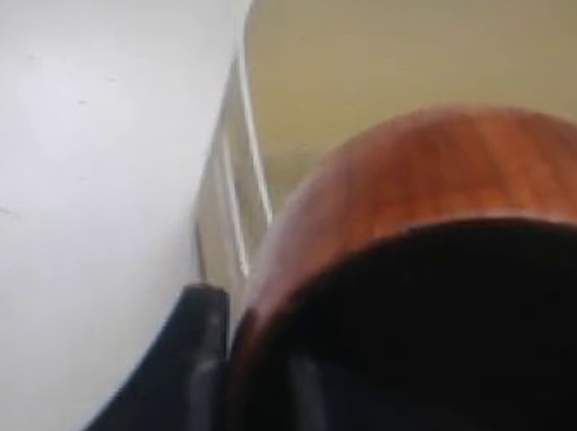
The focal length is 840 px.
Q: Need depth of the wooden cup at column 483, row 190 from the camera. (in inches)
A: 3.8 in
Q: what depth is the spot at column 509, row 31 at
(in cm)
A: 40.4 cm
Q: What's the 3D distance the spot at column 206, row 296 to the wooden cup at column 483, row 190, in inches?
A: 1.5 in
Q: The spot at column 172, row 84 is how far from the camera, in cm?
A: 46.6 cm
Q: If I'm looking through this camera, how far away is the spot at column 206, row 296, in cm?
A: 11.2 cm
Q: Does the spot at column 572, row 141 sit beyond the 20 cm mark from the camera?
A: no
